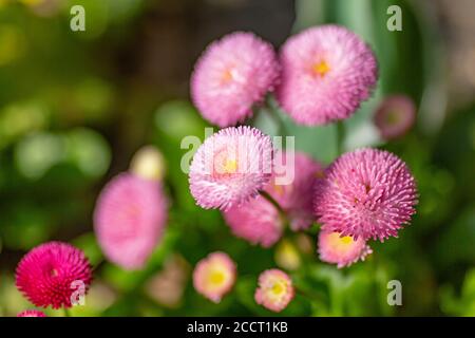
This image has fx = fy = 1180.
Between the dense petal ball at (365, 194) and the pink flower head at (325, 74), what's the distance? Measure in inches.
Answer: 2.6 inches.
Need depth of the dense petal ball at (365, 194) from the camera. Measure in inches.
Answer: 15.8 inches.
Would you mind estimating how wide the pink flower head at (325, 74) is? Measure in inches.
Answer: 1.5 inches.
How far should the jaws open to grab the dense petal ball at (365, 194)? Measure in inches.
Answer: 1.4 inches.
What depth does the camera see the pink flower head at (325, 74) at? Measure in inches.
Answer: 17.7 inches.
